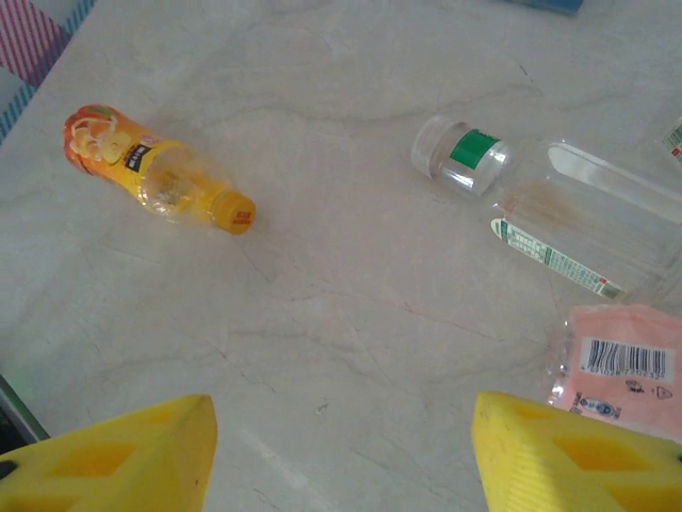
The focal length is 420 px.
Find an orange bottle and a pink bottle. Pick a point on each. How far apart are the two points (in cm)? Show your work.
Orange bottle: pixel (160, 171), depth: about 32.2 cm
Pink bottle: pixel (623, 364), depth: about 18.5 cm
Gap in the image plane: about 28.8 cm
Depth gap = 32.2 - 18.5 = 13.7 cm
Total distance = sqrt(gap in the image plane^2 + depth gap^2) = sqrt(28.8^2 + 13.7^2) = 31.9 cm
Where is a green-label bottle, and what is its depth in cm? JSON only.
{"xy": [464, 156], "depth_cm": 25.3}
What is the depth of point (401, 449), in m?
0.26
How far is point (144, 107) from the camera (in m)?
0.43
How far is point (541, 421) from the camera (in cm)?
7.4
